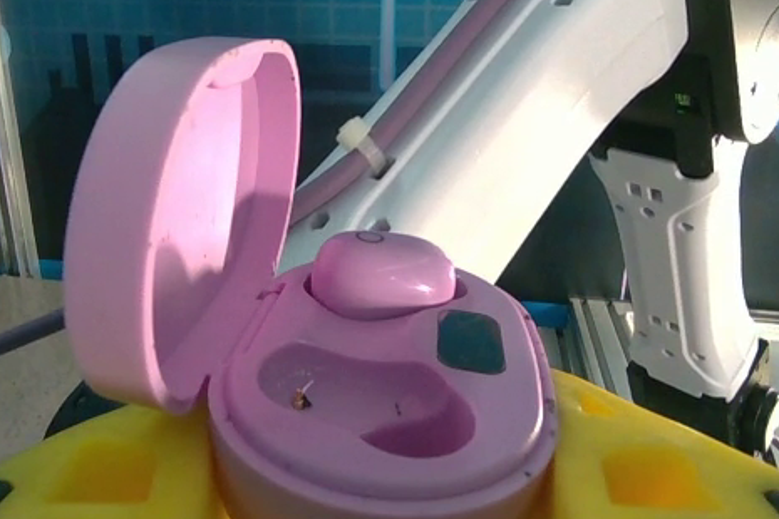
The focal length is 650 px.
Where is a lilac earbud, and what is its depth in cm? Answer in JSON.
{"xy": [367, 275], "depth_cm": 9.0}
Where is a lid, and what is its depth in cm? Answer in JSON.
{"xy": [159, 158], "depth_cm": 7.0}
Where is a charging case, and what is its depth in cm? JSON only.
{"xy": [401, 426], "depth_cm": 7.7}
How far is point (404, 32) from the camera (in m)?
0.730
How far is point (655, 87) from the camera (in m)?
0.270
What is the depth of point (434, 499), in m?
0.068
